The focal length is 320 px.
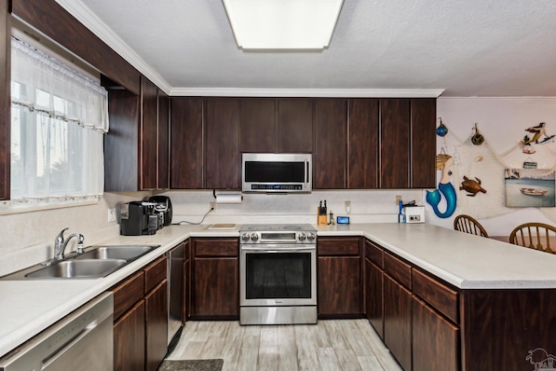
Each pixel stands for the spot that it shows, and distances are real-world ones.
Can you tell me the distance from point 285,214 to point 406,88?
1.86 meters

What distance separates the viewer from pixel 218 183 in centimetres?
334

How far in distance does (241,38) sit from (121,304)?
167 centimetres

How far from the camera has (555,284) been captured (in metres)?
1.47

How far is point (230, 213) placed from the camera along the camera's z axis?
3.61 meters

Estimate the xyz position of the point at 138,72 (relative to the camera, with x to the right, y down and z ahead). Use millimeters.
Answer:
(-1145, -928, 2590)

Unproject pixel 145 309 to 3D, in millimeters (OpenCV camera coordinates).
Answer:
(-831, 775, 2005)

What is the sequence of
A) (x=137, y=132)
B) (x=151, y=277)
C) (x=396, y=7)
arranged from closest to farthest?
(x=396, y=7) < (x=151, y=277) < (x=137, y=132)

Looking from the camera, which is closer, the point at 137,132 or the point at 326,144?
the point at 137,132

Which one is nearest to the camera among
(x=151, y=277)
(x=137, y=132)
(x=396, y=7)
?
(x=396, y=7)

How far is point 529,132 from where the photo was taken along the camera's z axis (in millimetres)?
3611

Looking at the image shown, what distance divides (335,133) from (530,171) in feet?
7.67

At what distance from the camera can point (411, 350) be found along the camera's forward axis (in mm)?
2039

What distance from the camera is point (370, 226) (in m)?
3.31

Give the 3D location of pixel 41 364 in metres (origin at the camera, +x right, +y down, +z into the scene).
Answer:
(-0.81, 0.61, 1.09)

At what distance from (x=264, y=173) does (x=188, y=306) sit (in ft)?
4.78

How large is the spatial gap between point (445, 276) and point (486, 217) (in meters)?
2.53

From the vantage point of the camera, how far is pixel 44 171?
6.37ft

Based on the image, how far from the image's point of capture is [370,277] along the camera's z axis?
9.49 feet

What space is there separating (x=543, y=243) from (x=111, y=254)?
3.96m

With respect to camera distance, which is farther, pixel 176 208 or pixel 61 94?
pixel 176 208

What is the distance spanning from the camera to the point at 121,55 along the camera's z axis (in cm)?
230

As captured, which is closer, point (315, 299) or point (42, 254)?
point (42, 254)
